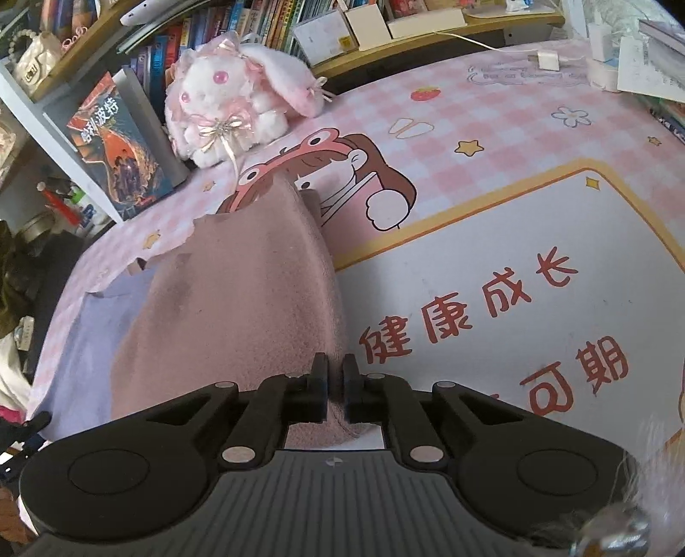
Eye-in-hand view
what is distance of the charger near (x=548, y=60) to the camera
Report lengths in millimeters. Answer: Around 252 mm.
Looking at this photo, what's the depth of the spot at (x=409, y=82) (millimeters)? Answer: Approximately 353 mm.
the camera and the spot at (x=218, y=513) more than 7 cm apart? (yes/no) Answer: no
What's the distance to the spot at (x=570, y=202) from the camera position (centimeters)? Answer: The depth is 16.8 cm.
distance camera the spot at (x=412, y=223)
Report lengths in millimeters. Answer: Somewhere near 215 mm.
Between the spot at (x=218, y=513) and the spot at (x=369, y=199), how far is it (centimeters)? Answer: Estimated: 23.7 cm.
